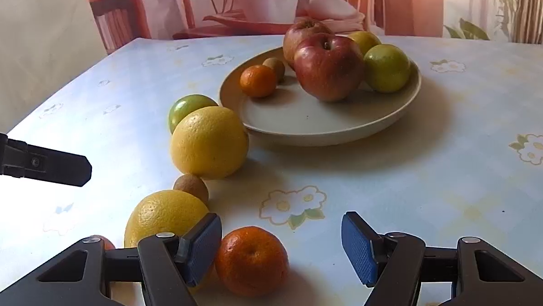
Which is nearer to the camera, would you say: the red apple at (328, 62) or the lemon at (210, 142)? The lemon
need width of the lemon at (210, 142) Around 0.058 metres
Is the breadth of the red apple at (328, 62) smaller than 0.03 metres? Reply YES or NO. NO
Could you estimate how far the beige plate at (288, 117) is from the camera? Around 0.312 metres
